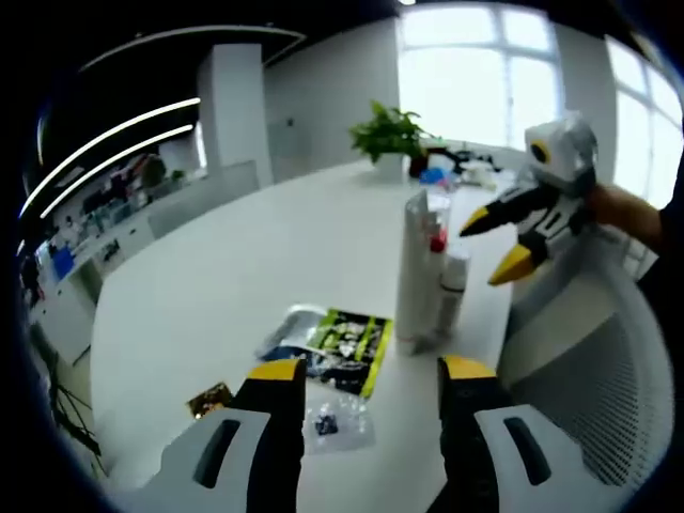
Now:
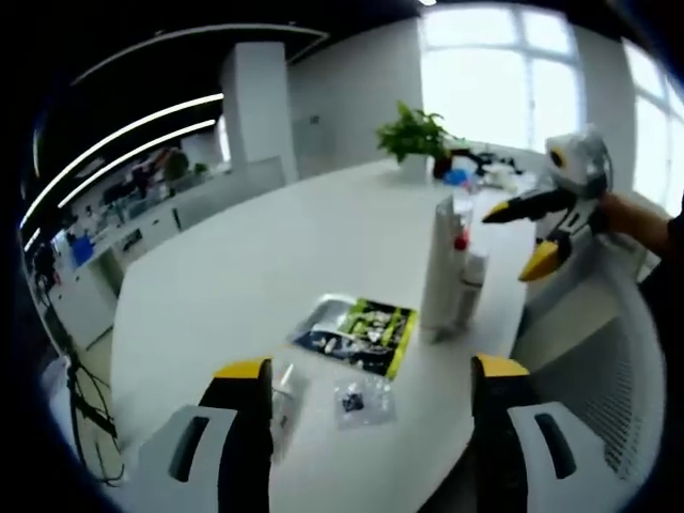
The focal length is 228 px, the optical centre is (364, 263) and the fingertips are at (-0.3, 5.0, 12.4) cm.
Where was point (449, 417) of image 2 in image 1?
[430, 438]
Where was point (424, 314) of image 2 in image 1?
[400, 323]
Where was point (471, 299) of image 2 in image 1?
[452, 306]
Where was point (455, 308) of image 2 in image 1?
[435, 316]
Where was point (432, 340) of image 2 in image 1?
[410, 352]
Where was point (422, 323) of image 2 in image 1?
[398, 333]
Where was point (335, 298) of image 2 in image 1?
[304, 309]
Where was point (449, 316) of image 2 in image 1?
[428, 325]
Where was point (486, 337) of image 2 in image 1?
[471, 344]
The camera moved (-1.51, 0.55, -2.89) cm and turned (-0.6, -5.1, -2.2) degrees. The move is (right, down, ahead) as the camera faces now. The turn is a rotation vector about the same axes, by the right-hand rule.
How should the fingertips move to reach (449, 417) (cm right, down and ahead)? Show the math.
In image 1: (430, 438)
Lens distortion: too large to triangulate
Estimated depth ≈ 18.9 cm
Right of the camera ≈ 9.1 cm
Down from the camera ≈ 16.4 cm
Offset = (right, down, depth) - fingertips = (9.1, 16.4, 18.9) - (-0.3, 5.0, 12.4) = (9.4, 11.4, 6.5) cm
Between the fingers? no
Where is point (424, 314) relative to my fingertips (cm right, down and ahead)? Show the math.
In image 1: (400, 323)
Lens distortion: small
With the camera's turn undone = (400, 323) rotated by (0.6, 5.1, 2.2) degrees = (419, 323)
Disparity in y = 323 - 314 = 9 px, too small to triangulate
Estimated depth ≈ 25.4 cm
Right of the camera ≈ 7.1 cm
Down from the camera ≈ 6.0 cm
Offset = (right, down, depth) - fingertips = (7.1, 6.0, 25.4) - (-0.3, 5.0, 12.4) = (7.4, 1.0, 13.0) cm
Between the fingers? no
